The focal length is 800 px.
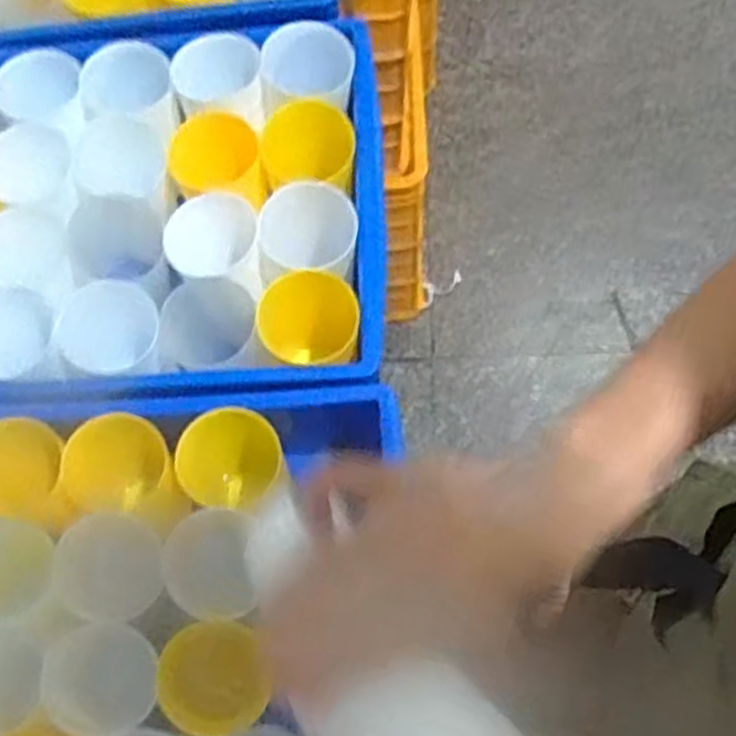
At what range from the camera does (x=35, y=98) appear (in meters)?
0.587

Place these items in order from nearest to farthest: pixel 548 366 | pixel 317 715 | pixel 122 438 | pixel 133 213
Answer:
pixel 317 715 < pixel 122 438 < pixel 133 213 < pixel 548 366

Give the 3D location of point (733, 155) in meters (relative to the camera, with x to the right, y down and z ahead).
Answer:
(0.657, -0.373, 1.530)

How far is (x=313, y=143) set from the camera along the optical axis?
55.7 cm

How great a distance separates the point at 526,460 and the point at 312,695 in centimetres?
12.7

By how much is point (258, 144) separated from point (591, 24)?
1313mm

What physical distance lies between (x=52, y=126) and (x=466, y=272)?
100.2cm

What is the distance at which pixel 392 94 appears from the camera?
1.018m

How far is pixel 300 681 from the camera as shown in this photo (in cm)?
28.8

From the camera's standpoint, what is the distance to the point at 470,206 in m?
1.541

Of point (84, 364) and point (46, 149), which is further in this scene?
point (46, 149)

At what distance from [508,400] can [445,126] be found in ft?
1.852

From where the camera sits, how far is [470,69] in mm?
1638

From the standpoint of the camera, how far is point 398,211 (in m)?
1.209

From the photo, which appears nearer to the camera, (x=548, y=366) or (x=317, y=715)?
(x=317, y=715)

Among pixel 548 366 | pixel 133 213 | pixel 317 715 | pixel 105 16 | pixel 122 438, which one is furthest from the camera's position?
pixel 548 366

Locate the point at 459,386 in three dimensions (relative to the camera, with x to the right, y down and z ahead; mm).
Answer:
(160, 36, 1420)

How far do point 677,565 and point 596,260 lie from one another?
111.7cm

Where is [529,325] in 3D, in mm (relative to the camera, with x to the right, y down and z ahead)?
(288, -70, 1463)

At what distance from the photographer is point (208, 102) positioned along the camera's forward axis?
578 millimetres

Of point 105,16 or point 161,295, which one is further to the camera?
point 105,16

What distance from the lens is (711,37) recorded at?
5.315ft

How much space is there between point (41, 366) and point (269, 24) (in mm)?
291
